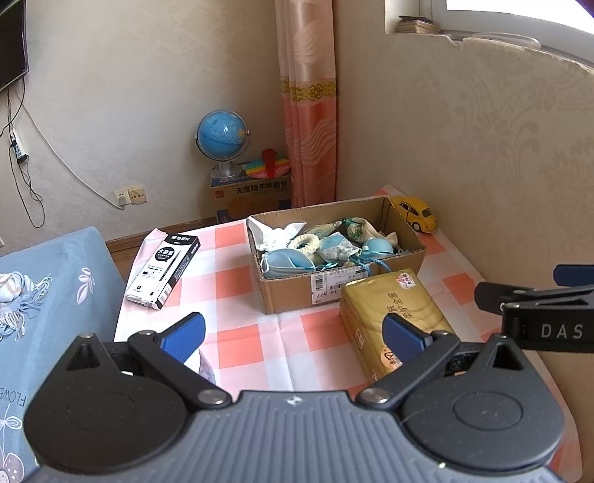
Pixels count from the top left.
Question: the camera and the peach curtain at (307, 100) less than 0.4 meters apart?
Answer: no

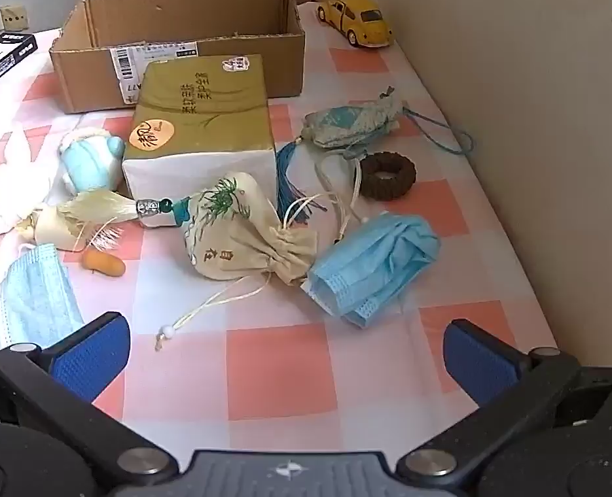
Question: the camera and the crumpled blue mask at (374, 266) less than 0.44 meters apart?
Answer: yes

